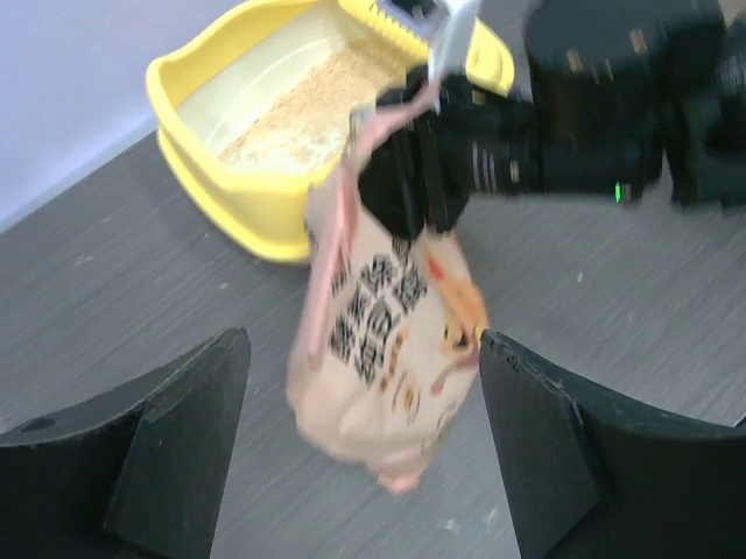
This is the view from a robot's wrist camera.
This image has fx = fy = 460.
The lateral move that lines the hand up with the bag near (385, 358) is 0.012 m to the right.
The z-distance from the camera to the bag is 0.309 m.
